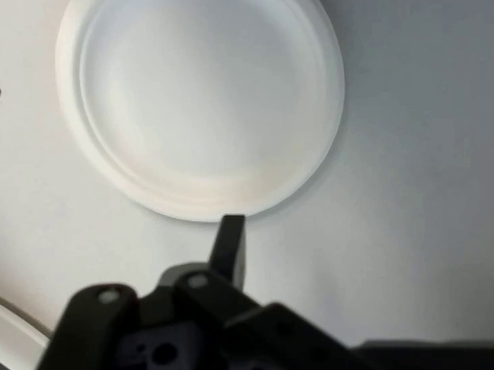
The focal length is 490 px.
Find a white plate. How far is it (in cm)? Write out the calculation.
Pixel: (201, 67)
Endpoints: (57, 80), (343, 80)
Size in pixels = 343 - 57 = 286 px
Actual size ≈ 15.1 cm
Distance from the camera = focal length × actual size / size in pixels = 490 × 15.1 / 286 = 25.9 cm
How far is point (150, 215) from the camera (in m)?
0.30
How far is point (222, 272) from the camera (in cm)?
12.4
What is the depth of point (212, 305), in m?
0.10
